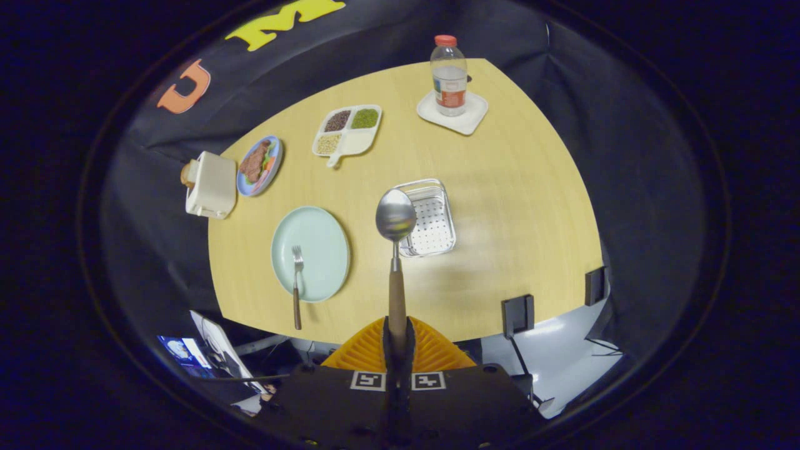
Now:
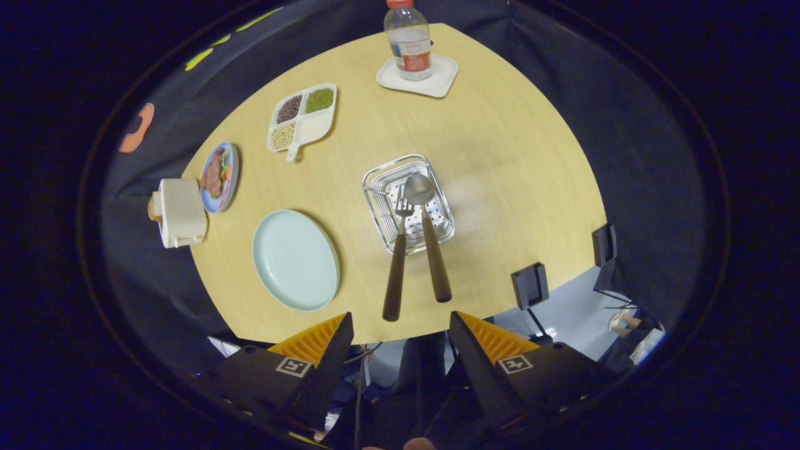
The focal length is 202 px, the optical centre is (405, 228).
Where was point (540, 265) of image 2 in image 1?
[530, 296]
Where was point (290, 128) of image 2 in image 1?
[336, 138]
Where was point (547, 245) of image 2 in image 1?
[540, 279]
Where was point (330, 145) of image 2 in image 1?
[367, 161]
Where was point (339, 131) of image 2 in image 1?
[376, 150]
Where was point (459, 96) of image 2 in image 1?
[483, 135]
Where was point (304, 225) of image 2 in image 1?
[328, 223]
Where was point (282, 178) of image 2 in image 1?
[318, 181]
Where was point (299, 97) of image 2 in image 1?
[347, 112]
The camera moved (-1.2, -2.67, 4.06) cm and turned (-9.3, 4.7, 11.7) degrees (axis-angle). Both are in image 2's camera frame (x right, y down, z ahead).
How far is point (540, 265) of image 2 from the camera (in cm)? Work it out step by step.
Same point in image 1: (530, 296)
Lens distortion: too large to triangulate
Depth: about 26.7 cm
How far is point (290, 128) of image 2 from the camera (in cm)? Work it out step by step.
Same point in image 1: (336, 138)
Lens distortion: too large to triangulate
Depth: about 30.2 cm
